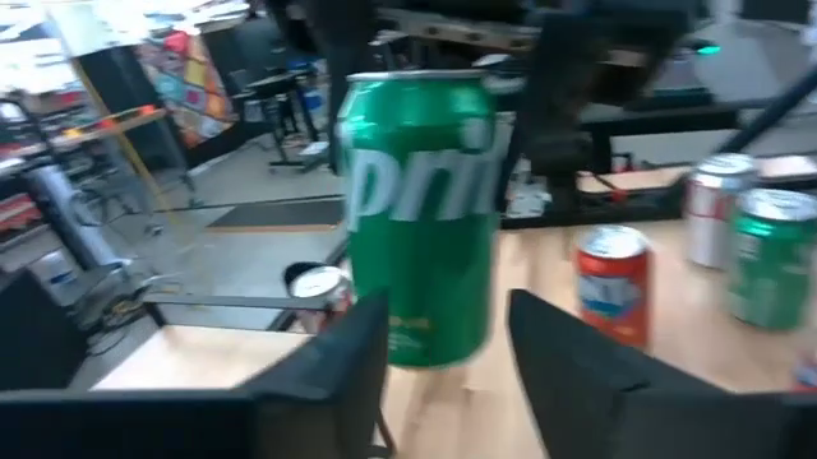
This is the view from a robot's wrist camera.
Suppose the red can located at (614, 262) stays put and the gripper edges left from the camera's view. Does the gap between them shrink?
no
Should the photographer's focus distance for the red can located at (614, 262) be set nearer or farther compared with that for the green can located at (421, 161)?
farther
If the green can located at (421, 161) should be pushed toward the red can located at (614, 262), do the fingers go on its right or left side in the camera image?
left
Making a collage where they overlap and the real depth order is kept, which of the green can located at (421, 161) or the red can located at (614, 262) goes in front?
the green can
